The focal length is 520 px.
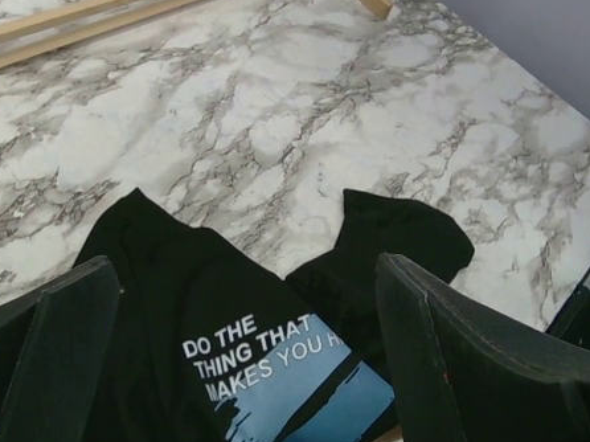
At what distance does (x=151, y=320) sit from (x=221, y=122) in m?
0.25

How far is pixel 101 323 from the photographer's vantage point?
13.2 centimetres

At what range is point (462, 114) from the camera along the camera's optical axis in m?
0.65

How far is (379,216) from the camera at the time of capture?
0.53 metres

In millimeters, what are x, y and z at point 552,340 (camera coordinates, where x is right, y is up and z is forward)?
(43, -20, 88)

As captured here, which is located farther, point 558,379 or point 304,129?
point 304,129

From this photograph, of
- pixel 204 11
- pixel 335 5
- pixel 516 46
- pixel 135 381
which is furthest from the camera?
pixel 516 46

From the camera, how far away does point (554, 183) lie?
63.4 centimetres

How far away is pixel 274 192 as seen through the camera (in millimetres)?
523

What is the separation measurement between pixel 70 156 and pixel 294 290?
0.25 meters

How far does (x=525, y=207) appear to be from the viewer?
1.977 feet

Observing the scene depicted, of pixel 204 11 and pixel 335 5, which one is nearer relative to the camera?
pixel 204 11

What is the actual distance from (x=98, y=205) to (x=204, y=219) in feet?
0.32

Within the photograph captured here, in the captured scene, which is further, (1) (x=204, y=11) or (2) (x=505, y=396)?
(1) (x=204, y=11)

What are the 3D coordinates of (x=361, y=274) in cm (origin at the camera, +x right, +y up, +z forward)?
(5.7, -4.6, 45.1)

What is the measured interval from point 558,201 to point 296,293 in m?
0.39

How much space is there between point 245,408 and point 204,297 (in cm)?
8.7

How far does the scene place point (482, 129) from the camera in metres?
0.65

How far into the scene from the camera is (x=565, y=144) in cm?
67.4

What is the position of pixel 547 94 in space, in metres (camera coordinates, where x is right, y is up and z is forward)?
(0.345, 0.174, 0.718)

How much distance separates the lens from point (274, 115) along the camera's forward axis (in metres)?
0.57

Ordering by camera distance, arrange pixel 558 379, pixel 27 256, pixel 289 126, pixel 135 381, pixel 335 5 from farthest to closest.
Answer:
pixel 335 5, pixel 289 126, pixel 27 256, pixel 135 381, pixel 558 379

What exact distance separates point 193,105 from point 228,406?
0.33 metres
